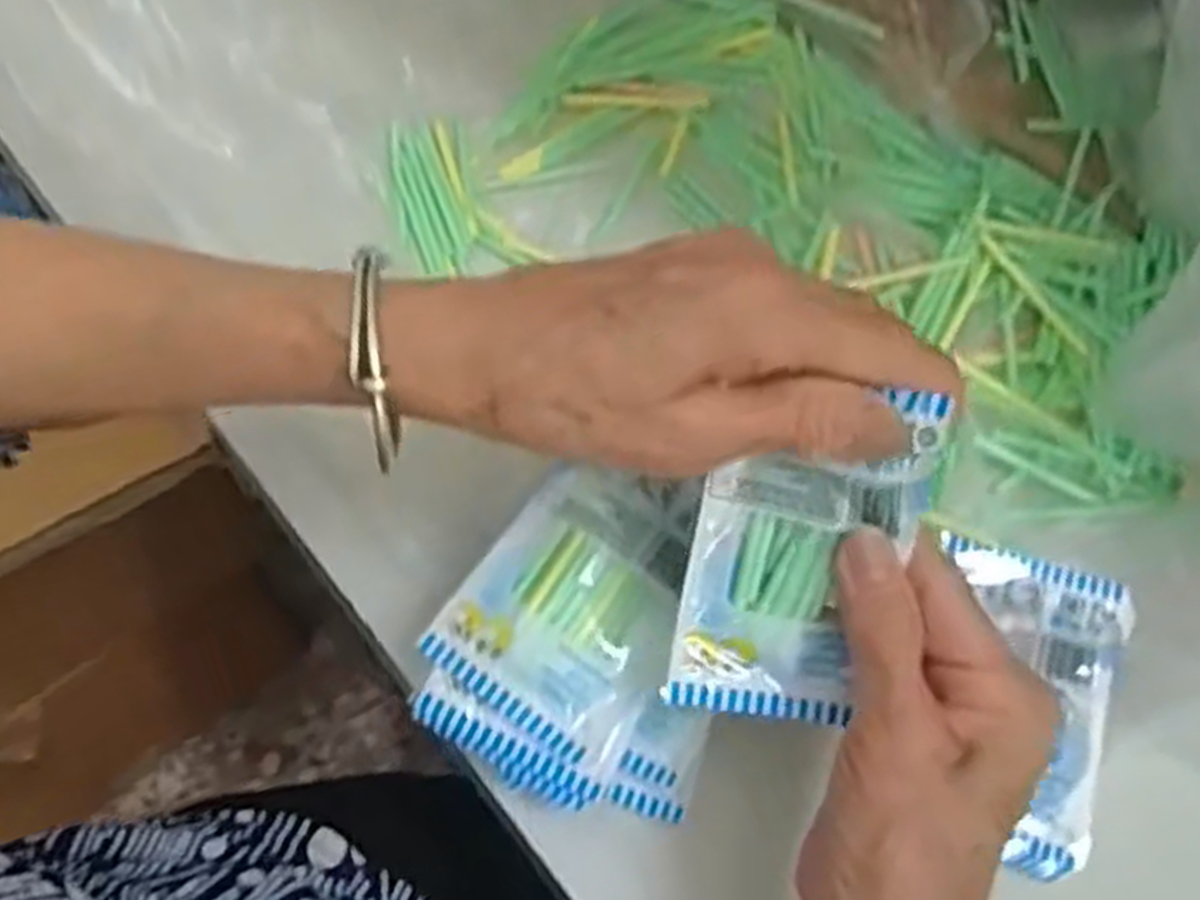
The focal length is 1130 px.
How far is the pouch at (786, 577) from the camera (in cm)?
32.1
